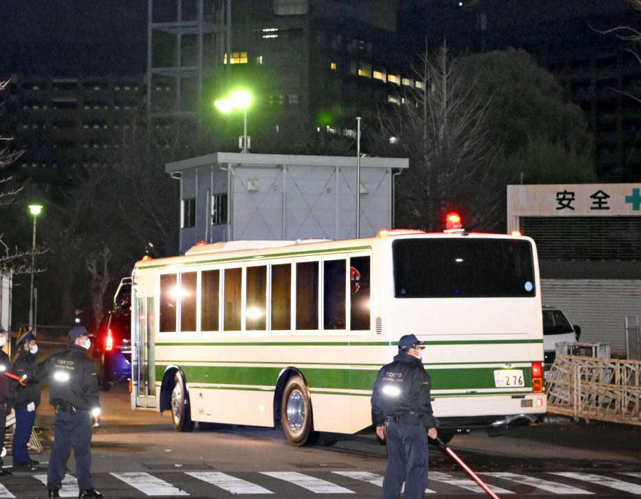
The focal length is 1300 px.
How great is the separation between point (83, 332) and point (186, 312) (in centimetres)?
851

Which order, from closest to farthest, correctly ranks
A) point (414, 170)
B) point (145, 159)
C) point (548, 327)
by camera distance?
1. point (548, 327)
2. point (414, 170)
3. point (145, 159)

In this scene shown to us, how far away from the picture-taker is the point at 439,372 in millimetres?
16225

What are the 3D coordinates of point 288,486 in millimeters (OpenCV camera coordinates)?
(-322, 2399, 13175)

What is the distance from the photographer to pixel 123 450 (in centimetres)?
1719

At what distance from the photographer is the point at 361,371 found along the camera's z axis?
1639cm

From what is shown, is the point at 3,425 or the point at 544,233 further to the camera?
the point at 544,233

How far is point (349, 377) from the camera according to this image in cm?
1669

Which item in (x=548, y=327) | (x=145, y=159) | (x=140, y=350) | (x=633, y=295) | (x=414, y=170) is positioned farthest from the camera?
(x=145, y=159)

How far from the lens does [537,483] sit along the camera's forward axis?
45.0 feet

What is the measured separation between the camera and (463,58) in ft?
261

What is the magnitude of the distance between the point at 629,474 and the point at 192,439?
23.3 feet

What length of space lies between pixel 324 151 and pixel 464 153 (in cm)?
1055

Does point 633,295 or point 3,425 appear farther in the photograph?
point 633,295

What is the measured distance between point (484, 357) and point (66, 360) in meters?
6.16

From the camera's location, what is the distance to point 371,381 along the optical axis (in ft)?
52.9

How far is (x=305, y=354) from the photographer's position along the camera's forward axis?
17794 mm

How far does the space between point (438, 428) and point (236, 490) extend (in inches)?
170

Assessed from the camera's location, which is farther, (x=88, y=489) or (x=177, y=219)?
(x=177, y=219)

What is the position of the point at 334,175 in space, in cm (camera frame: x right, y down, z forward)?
(52, -274, 4832)

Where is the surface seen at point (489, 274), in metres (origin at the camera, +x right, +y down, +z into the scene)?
(2.18, 0.33, 16.84)

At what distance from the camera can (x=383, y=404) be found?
1106 cm

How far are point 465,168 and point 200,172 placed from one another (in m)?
12.5
